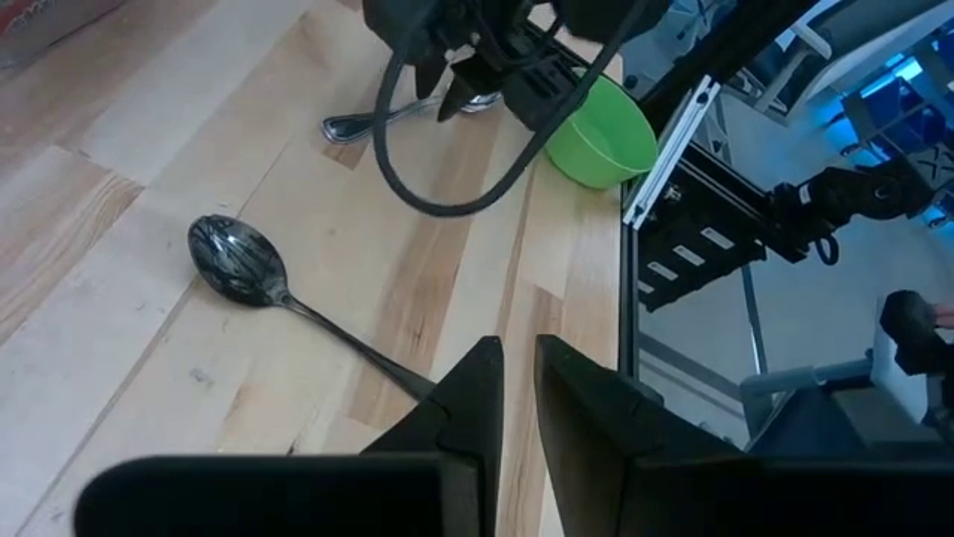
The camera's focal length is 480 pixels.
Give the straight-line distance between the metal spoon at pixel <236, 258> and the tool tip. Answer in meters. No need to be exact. About 0.18 m from the metal spoon at pixel <236, 258>.
